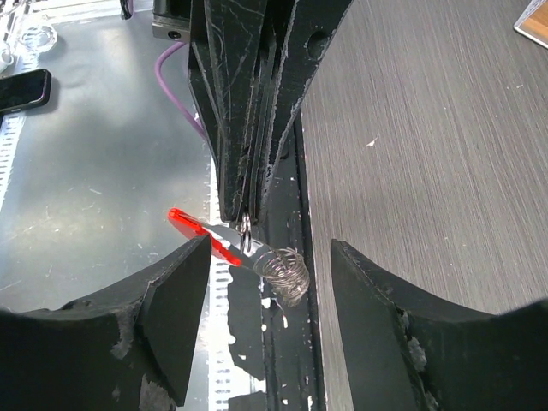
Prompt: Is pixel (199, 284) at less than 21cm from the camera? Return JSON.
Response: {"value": true}

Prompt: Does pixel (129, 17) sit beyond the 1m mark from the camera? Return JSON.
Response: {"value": false}

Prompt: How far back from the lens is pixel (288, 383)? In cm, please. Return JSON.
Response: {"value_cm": 39.2}

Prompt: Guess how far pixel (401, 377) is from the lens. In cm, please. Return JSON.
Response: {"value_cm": 6.8}

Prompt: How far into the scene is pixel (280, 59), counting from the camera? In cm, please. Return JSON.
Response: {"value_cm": 11.7}

